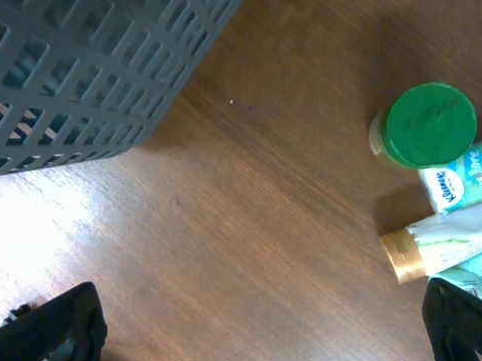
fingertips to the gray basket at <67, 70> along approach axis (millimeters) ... 124
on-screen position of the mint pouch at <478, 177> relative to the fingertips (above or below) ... above
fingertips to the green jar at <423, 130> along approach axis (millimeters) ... 173
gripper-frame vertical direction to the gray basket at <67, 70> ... up
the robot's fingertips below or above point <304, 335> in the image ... above
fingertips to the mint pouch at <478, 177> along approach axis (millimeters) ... 199
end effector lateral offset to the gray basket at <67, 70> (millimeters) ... 113 left
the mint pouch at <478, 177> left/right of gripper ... right
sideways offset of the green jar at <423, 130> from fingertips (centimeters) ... 12.2 right
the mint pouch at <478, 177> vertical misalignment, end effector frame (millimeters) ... 54 down
